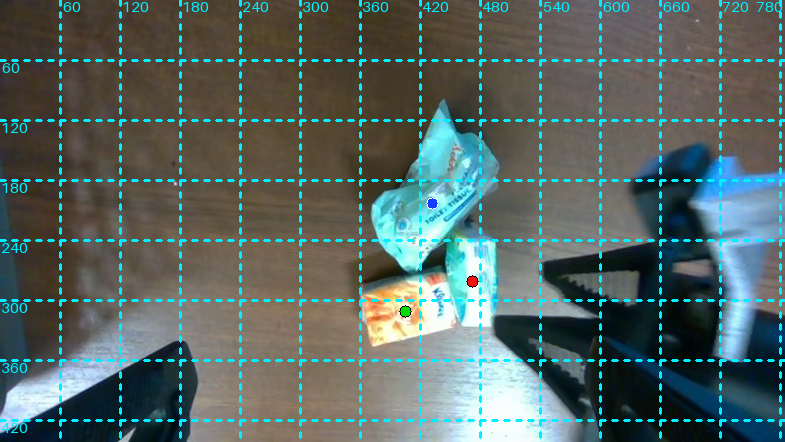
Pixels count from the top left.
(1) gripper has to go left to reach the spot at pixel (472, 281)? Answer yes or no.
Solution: No.
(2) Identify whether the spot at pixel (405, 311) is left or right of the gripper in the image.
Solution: Right.
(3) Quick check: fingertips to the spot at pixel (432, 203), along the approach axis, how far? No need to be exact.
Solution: Roughly 200 mm.
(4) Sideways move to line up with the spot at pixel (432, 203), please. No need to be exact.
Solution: Right 29 mm.
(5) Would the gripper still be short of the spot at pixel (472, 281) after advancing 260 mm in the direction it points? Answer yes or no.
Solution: No.
